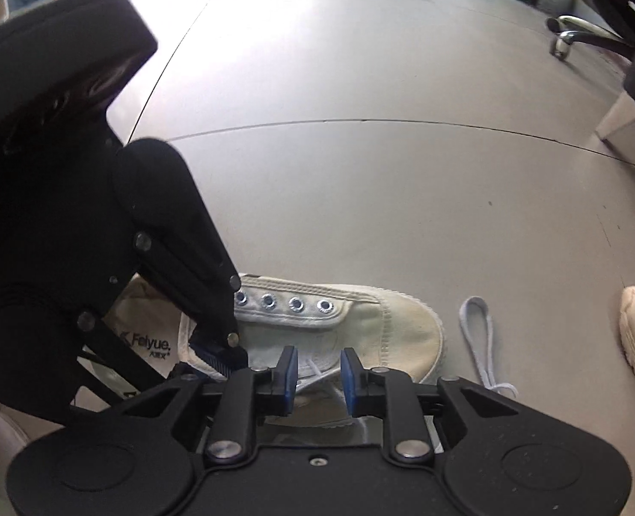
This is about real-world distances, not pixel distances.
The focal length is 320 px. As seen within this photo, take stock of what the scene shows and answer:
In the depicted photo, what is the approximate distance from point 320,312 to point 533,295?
8.37 inches

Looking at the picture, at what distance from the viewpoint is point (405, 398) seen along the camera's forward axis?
80 mm

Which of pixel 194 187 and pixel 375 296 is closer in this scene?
pixel 194 187

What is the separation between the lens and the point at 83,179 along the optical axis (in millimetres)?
86

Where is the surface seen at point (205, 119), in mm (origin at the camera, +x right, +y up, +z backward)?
(-137, 172, -350)

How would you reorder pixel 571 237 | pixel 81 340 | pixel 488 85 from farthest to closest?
pixel 488 85, pixel 571 237, pixel 81 340

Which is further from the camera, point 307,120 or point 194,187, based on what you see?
point 307,120

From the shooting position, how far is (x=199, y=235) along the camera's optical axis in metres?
0.127

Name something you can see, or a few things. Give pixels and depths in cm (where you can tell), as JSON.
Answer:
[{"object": "white lace", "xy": [476, 329]}, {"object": "cream canvas shoe", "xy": [388, 325], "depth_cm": 17.3}]

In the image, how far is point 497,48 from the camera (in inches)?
19.61

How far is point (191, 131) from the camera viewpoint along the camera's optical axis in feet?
1.114

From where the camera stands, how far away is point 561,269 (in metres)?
0.256

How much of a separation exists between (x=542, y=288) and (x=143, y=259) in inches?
12.31

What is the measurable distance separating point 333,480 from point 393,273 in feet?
0.717

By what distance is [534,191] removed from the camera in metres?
0.302

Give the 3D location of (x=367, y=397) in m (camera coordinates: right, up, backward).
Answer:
(0.016, -0.044, -0.093)

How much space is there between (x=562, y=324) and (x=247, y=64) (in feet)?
1.714

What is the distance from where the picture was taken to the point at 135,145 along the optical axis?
10.6 cm
